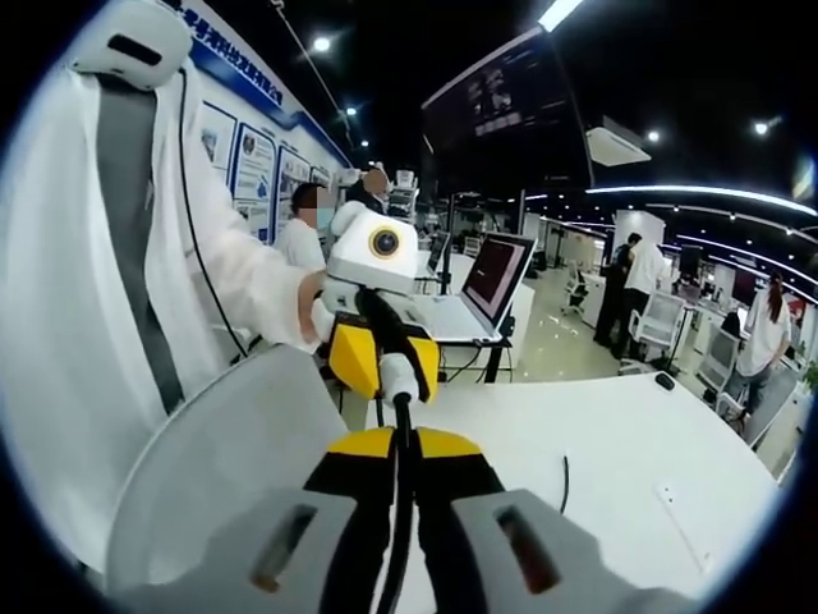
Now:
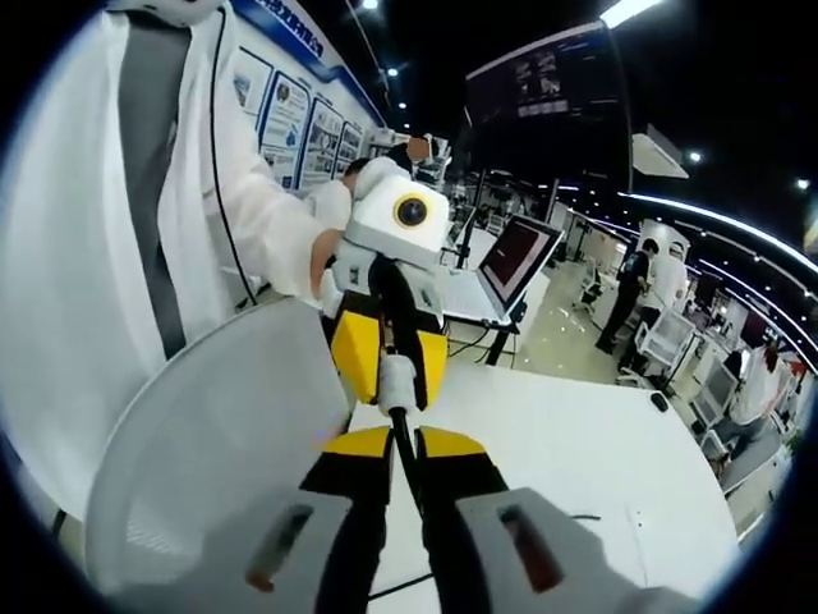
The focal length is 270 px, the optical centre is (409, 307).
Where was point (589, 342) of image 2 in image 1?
[585, 342]
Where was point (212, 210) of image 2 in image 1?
[195, 269]
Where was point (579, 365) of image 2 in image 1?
[579, 367]
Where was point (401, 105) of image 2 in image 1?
[364, 143]
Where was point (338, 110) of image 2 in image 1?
[303, 156]
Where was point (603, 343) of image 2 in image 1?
[600, 341]
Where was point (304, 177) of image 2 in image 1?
[279, 227]
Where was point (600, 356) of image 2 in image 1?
[598, 354]
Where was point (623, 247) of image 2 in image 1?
[600, 243]
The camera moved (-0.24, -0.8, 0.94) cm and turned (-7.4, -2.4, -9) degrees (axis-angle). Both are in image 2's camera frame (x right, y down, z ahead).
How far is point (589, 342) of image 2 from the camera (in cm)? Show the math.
Match in image 1: (585, 342)
Lens distortion: too large to triangulate
Estimated depth ≈ 295.4 cm
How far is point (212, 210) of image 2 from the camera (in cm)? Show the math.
Match in image 1: (195, 269)
Lens distortion: too large to triangulate
Estimated depth ≈ 23.9 cm
